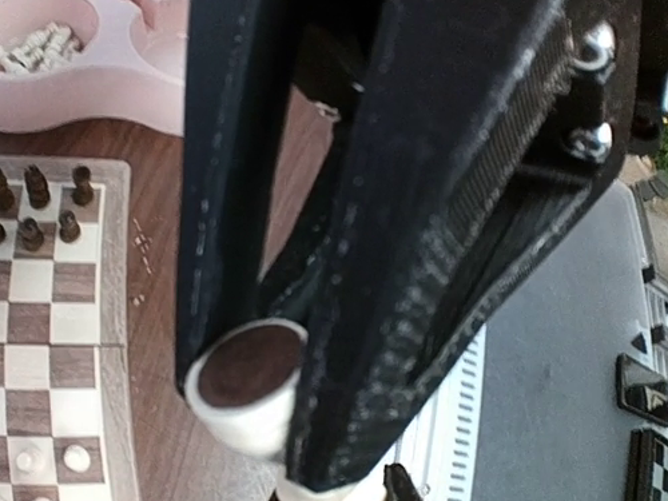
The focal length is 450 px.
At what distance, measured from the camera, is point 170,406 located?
0.940ft

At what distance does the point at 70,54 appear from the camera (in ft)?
1.135

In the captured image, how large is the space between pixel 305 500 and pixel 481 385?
0.382m

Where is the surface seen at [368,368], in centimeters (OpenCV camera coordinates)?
(0.3, 1.2, 4.5)

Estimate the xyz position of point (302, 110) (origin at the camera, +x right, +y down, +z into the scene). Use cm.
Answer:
(-3.3, -14.8, 45.9)

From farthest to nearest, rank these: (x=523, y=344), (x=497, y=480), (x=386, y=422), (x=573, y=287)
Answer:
(x=573, y=287) → (x=523, y=344) → (x=497, y=480) → (x=386, y=422)

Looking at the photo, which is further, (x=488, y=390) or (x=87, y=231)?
(x=488, y=390)

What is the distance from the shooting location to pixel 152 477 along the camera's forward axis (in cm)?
26.0

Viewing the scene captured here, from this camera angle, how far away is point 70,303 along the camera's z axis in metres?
0.261

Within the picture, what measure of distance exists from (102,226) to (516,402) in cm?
40.9

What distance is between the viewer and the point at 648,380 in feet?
1.729

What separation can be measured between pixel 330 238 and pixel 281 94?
28mm

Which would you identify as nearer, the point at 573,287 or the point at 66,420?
the point at 66,420

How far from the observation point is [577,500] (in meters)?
0.396

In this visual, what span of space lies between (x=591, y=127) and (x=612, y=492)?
0.569 m

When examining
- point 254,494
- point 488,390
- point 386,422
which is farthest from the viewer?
point 488,390

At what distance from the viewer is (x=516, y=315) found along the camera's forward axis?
464 millimetres

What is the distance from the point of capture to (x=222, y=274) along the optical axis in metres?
0.061

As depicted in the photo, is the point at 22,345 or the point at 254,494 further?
the point at 254,494

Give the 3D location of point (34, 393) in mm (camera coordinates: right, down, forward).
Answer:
(-186, 88, 228)

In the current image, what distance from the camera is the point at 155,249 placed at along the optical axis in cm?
33.0

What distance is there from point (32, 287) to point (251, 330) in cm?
26.9

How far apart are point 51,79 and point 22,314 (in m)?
0.186
